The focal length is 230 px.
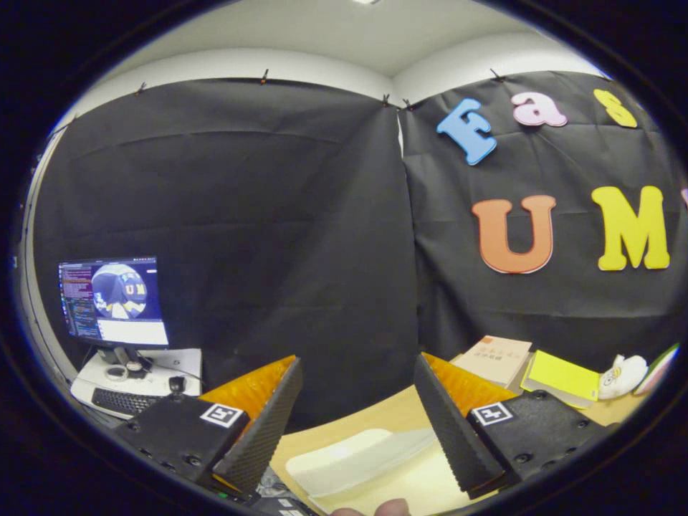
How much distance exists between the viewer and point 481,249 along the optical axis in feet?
2.599

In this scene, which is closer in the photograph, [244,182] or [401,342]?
[244,182]

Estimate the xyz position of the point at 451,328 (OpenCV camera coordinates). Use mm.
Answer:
(460, 350, 879)

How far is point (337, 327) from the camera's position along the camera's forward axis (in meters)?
0.834

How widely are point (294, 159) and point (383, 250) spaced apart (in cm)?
55.7

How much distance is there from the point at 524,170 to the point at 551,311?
2.009ft

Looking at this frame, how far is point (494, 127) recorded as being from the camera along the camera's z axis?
2.213 feet

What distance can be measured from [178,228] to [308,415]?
37.82 inches

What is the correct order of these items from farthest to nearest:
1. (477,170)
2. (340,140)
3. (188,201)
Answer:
(340,140)
(477,170)
(188,201)

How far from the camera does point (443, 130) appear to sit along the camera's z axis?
2.906ft

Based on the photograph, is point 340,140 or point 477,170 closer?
point 477,170

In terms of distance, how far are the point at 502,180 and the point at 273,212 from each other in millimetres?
886

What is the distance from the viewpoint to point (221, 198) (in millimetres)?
700

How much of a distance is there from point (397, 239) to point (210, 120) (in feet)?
3.347

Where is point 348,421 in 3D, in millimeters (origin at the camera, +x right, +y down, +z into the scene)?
(2, 440, 408)

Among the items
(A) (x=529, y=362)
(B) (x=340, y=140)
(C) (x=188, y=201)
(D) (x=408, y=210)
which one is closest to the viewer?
(A) (x=529, y=362)

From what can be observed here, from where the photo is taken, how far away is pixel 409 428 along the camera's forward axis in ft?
1.187

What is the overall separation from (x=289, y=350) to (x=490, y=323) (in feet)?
2.522

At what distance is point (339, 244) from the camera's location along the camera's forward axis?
869 millimetres

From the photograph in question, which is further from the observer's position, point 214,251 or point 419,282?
point 419,282

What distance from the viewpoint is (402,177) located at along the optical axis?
1030 millimetres

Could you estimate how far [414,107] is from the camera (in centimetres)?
103.3

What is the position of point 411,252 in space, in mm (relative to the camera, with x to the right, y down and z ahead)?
(302, -29, 1005)
